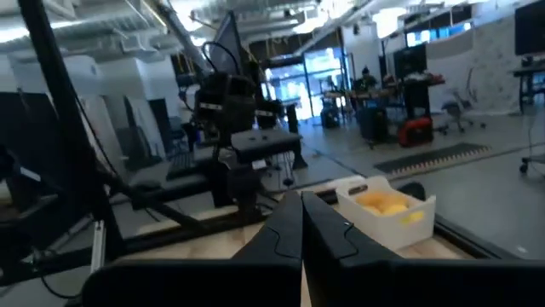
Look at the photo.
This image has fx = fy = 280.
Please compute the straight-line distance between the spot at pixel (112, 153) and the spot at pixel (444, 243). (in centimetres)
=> Around 451.9 cm
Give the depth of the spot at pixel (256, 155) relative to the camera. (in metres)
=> Around 1.130 m
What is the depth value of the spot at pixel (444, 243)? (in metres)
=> Around 0.518 m
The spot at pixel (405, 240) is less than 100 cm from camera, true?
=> Yes
